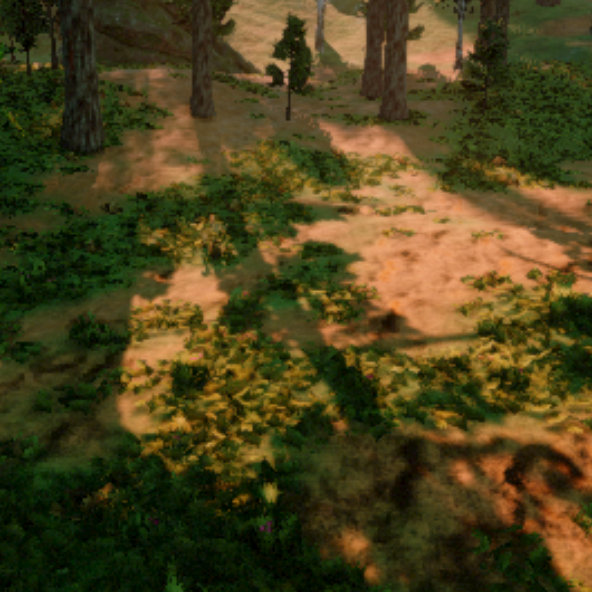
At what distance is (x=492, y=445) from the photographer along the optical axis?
8463 mm

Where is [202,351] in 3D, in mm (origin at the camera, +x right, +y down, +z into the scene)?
(-1445, 819, 10621)

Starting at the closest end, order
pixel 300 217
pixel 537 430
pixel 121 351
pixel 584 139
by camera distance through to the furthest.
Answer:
pixel 537 430 < pixel 121 351 < pixel 300 217 < pixel 584 139

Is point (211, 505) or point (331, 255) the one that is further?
point (331, 255)

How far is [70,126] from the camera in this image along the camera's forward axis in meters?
19.5

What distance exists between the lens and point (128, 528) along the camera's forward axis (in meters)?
7.04

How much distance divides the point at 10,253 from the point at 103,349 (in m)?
4.89

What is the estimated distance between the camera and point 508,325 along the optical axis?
11323mm

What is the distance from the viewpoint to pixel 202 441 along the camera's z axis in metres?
8.49

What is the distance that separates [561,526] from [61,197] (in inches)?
535

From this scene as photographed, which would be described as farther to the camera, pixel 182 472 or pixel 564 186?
pixel 564 186

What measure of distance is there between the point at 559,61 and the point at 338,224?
2360 cm

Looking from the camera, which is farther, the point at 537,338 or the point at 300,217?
the point at 300,217

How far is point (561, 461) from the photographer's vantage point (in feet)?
27.0

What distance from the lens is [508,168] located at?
79.2ft

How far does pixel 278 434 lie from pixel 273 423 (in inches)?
8.2

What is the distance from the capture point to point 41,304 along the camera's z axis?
12.7m

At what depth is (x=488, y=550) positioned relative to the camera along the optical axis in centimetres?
697

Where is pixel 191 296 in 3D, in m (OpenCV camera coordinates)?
(-1.96, -0.02, 12.86)

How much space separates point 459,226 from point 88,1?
37.2 feet

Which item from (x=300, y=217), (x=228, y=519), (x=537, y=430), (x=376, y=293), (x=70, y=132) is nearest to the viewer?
(x=228, y=519)

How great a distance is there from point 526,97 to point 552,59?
21.3 ft

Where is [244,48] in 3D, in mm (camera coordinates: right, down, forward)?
(-3173, -14623, 41452)
